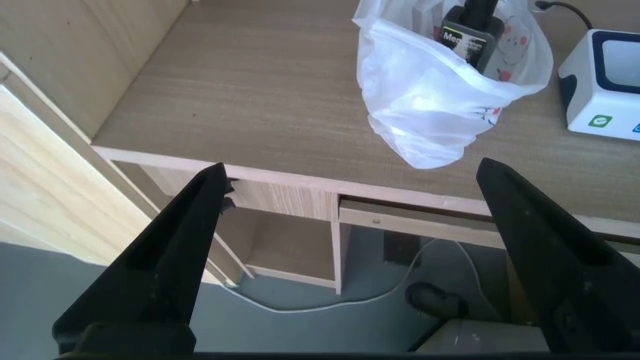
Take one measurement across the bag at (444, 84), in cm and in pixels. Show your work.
Actual size ~ 20.8 cm
Edge pixels: (359, 84), (546, 84)
Size in pixels = 546 - 359 = 187 px
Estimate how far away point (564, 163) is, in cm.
37.7
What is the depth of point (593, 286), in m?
0.074
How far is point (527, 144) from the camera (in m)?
0.393
